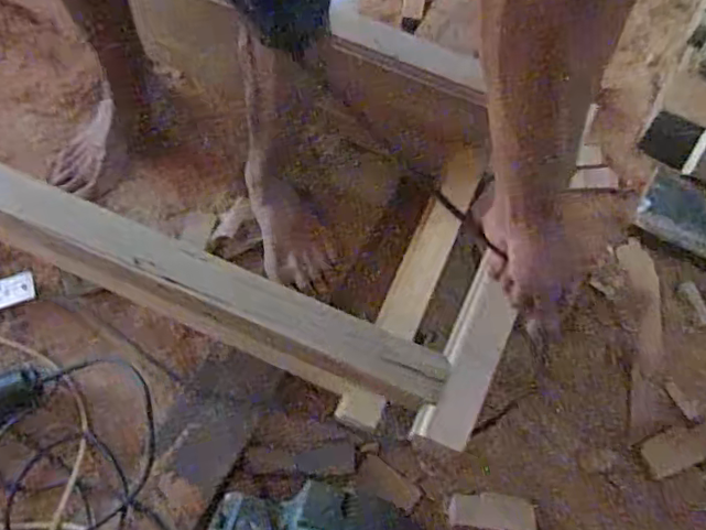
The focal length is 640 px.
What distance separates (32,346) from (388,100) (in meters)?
0.60

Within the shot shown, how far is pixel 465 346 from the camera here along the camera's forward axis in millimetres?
655

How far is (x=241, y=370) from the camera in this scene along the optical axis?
871 mm

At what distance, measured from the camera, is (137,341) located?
2.903 feet

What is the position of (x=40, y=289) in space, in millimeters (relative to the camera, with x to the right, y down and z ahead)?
(-452, 36, 922)

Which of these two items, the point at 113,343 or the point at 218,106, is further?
the point at 218,106

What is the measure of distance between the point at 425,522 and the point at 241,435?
271mm

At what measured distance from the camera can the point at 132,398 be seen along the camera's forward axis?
2.797ft

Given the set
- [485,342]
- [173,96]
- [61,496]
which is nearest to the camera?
[485,342]

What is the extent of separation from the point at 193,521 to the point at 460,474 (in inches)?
14.26

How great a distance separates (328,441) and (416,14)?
74.3 centimetres

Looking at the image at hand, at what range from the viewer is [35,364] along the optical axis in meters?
0.89

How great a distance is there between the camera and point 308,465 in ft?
2.70

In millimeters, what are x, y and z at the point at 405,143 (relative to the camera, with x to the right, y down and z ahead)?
(71, -161, 866)

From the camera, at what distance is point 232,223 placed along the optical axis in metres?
0.96

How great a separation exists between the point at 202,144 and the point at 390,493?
23.35 inches

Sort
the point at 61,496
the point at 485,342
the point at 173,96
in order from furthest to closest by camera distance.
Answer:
the point at 173,96
the point at 61,496
the point at 485,342

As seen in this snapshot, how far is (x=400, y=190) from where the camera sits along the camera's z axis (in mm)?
872

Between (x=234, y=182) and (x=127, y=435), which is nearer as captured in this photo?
(x=127, y=435)

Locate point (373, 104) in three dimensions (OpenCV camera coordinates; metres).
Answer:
(0.028, -0.215, 0.874)

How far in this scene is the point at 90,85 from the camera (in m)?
1.05

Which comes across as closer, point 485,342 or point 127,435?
point 485,342

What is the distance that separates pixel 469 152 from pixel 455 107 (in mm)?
62
